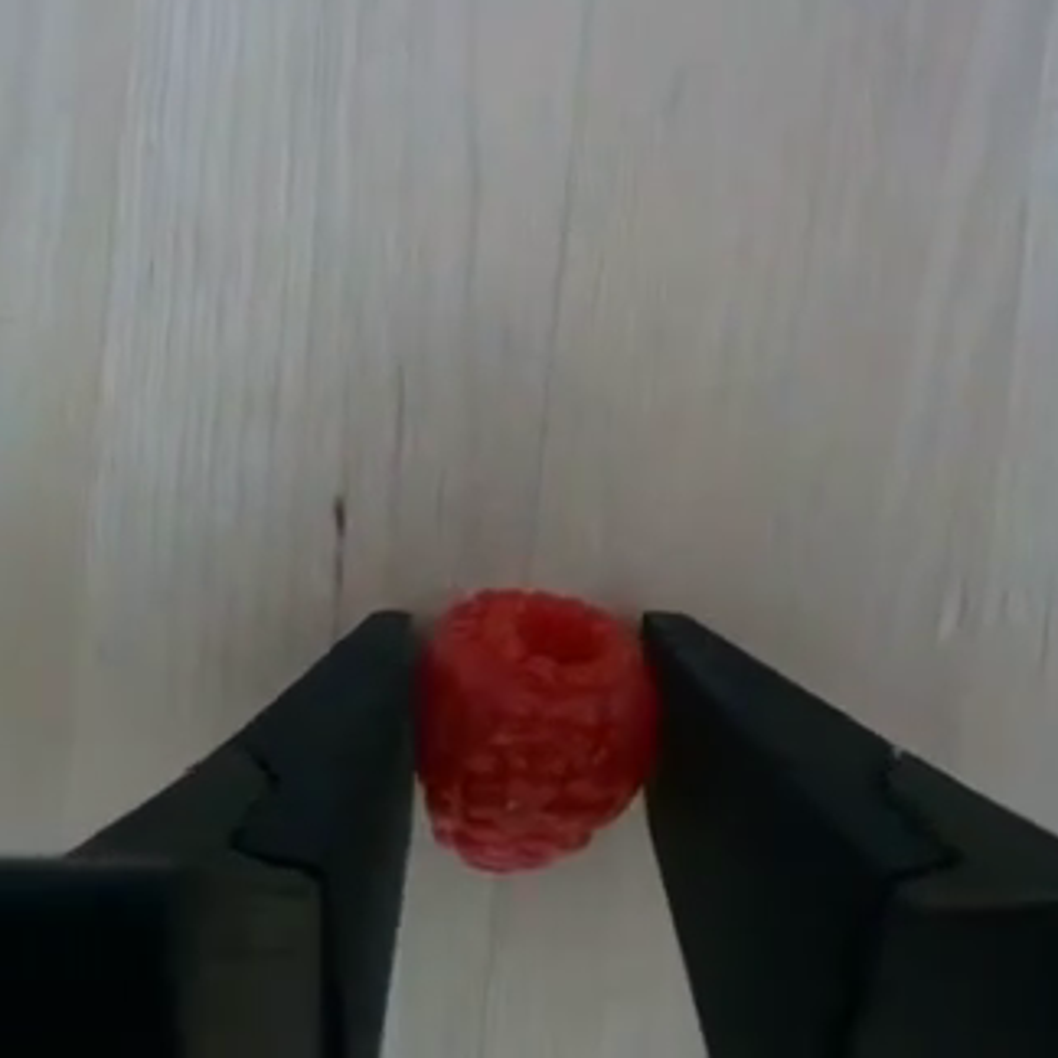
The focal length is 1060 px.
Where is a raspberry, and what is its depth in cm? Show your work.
Location: (533, 687)
Edge pixels: (537, 592), (537, 866)
Size in the image = 866 - 592 = 274 px
Actual size: about 2.6 cm
Distance = focal length * actual size / size in the image = 1060 * 2.6 / 274 = 10.1 cm
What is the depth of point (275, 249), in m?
0.12
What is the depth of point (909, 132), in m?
0.12
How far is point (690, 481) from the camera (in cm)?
12.0
